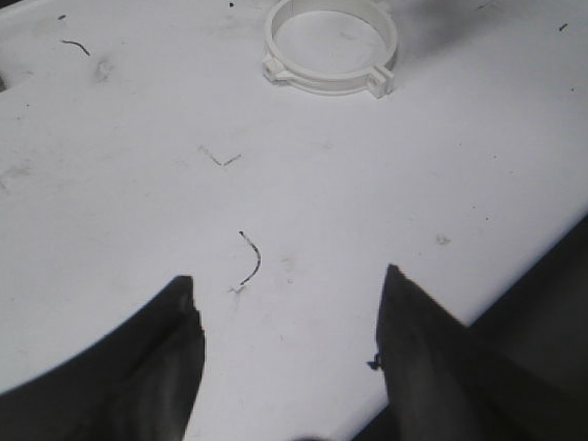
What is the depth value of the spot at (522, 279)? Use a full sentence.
The distance from the camera to the spot at (522, 279) is 37.0 centimetres.
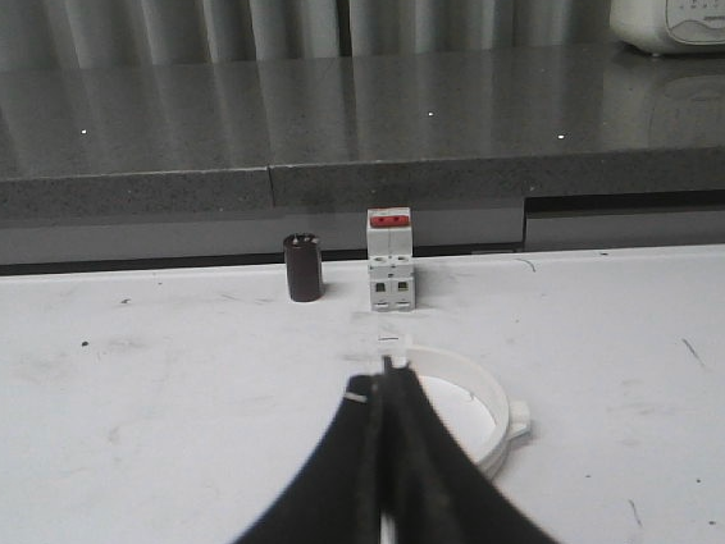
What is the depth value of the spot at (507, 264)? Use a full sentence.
The distance from the camera to the spot at (507, 264) is 56.9 centimetres.
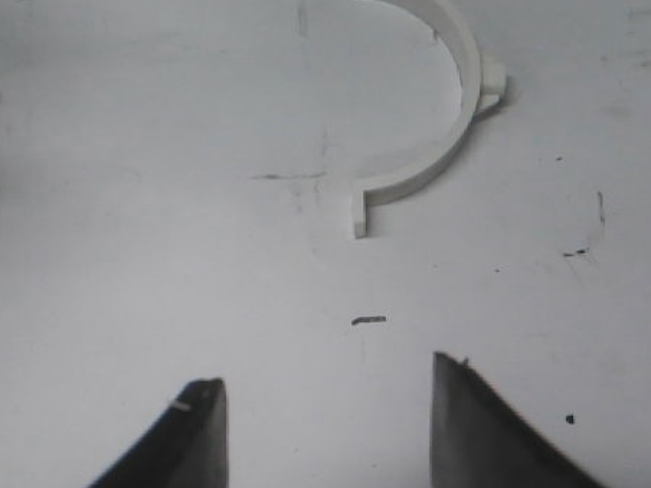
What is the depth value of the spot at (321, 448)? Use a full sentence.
The distance from the camera to the spot at (321, 448) is 30.3 centimetres.
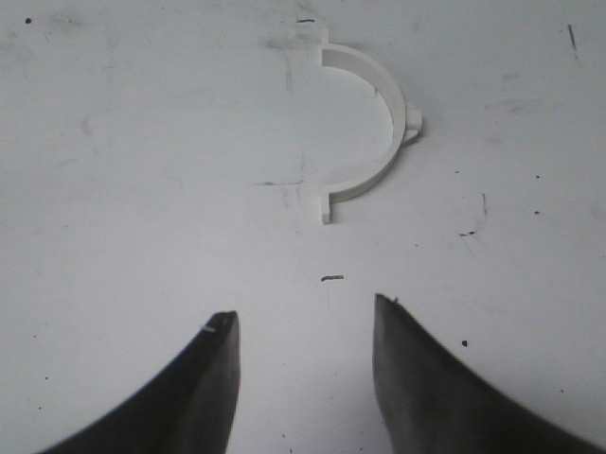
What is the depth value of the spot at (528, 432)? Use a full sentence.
The distance from the camera to the spot at (528, 432) is 6.4 centimetres.
